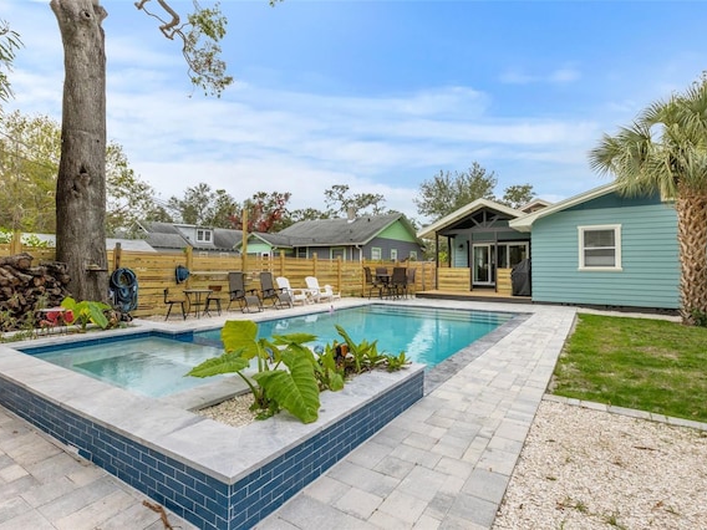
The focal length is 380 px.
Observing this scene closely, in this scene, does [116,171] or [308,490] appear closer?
[308,490]

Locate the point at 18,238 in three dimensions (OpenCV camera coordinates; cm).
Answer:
(-589, -47, 665)

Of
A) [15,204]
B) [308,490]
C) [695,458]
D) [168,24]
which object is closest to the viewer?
[308,490]

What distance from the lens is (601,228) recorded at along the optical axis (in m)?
10.8

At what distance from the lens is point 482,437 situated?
286 cm

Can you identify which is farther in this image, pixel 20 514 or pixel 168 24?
pixel 168 24

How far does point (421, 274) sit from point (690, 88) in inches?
411

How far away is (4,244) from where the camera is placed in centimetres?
652

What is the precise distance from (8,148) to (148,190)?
9140mm

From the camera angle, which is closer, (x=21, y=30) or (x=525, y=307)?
(x=21, y=30)

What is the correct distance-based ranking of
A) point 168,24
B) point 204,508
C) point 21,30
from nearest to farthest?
1. point 204,508
2. point 21,30
3. point 168,24

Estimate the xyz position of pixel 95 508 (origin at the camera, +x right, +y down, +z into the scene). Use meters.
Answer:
(-1.31, 1.23, 1.92)

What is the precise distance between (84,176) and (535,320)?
9.60m

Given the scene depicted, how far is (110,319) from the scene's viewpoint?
6.30 m

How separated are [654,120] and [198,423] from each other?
32.9 ft

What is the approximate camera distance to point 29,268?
634cm

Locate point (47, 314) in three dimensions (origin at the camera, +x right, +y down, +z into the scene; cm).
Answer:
(-442, 71, 548)

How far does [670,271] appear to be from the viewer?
9887 millimetres

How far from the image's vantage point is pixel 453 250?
17.4m

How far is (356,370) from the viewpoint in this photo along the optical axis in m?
3.39

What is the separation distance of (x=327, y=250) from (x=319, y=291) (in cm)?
1155

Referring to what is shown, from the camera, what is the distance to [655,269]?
10.1 metres

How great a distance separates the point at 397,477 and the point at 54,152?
884 inches
